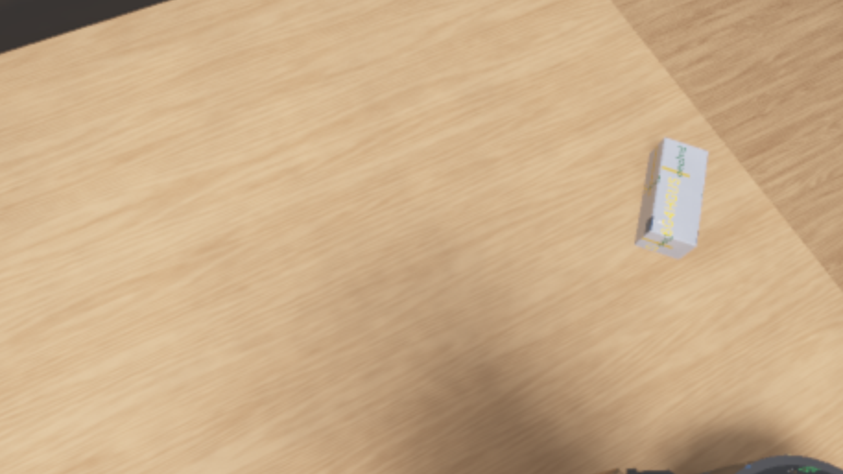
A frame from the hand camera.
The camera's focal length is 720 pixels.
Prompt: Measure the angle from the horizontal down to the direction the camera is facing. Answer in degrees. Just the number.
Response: 64

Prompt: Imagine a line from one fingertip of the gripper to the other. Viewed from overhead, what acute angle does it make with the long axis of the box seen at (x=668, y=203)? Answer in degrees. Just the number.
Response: 70

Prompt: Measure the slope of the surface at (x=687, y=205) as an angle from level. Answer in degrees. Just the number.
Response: 0

